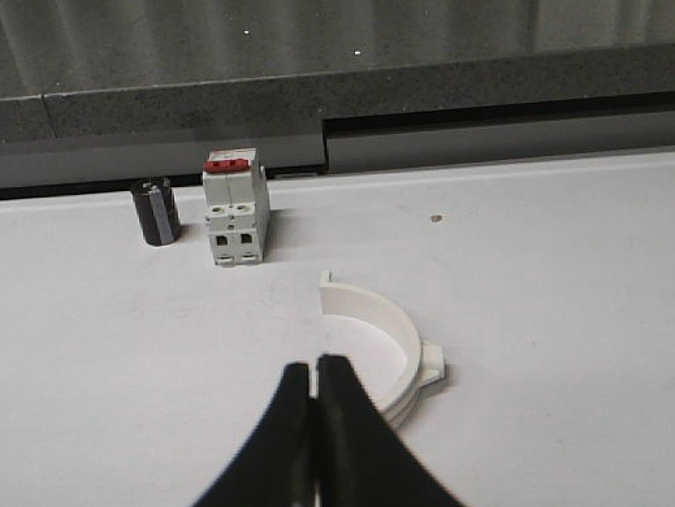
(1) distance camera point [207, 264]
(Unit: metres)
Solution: 0.465 m
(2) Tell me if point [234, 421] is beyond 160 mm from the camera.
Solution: Yes
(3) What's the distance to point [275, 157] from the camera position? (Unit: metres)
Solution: 0.569 m
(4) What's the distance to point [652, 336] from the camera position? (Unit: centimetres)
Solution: 36.8 cm
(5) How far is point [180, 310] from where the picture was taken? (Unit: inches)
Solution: 16.7 in
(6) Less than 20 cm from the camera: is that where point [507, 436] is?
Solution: No
